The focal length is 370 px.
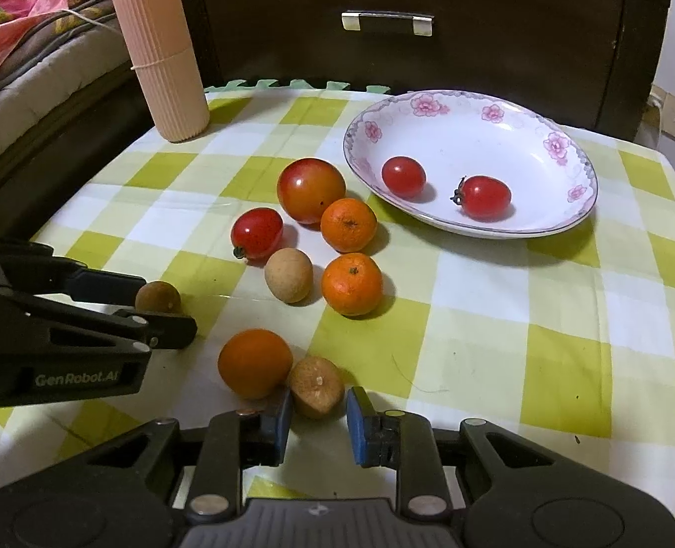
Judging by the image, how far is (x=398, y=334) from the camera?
0.19 meters

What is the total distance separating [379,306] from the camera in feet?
0.66

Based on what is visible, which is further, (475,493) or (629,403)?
(629,403)

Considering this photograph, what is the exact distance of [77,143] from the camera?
12.50 inches

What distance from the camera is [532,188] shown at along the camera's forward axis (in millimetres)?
242

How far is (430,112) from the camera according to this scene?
296mm

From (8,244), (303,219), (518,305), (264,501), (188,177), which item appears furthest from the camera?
(188,177)

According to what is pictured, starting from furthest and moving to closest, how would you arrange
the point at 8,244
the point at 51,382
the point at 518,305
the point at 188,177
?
1. the point at 188,177
2. the point at 518,305
3. the point at 8,244
4. the point at 51,382

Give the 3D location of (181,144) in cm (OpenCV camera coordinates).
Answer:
(-15.4, -13.4, 33.5)

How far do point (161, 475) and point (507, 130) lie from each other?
1.085 ft

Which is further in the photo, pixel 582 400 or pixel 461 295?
pixel 461 295

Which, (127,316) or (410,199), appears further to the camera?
(410,199)

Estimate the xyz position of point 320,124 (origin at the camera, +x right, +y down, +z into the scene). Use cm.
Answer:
(-1.5, -14.1, 33.0)

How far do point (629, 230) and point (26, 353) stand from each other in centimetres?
35.1

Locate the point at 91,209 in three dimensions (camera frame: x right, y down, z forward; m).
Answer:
(-0.223, -0.065, 0.282)

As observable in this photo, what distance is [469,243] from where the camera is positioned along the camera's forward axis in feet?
0.73

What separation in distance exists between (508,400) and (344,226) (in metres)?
0.13

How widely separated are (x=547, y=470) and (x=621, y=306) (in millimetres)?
184

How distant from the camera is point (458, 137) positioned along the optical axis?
28.6 cm

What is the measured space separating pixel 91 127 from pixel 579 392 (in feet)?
1.63

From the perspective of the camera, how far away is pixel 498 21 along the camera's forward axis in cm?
26.9

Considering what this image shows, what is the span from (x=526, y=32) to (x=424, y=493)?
15.05 inches

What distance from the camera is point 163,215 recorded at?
26.6 centimetres
